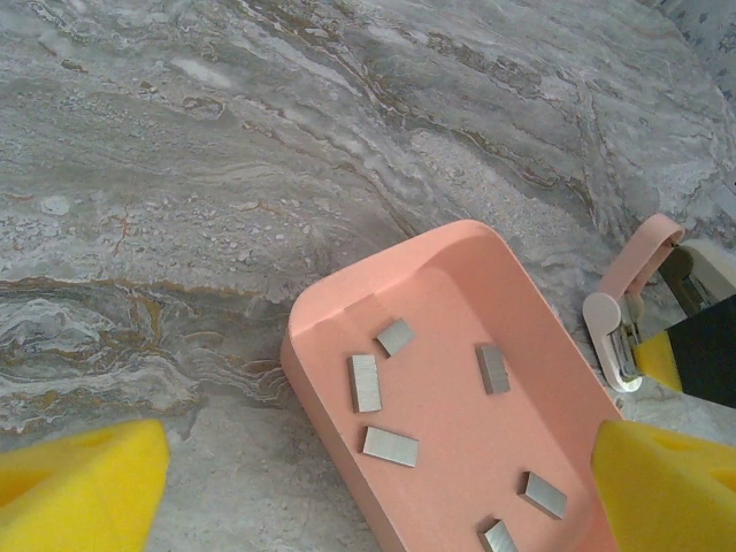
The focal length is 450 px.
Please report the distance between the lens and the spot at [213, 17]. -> about 28.0 cm
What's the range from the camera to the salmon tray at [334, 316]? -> about 22.7 cm
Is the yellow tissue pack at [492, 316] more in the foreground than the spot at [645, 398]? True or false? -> The camera can't see the yellow tissue pack from here.
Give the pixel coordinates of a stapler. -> [621, 334]
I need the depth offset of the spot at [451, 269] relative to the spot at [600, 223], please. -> about -9.6 cm
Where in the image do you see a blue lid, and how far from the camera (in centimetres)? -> I can't find the blue lid in this picture.
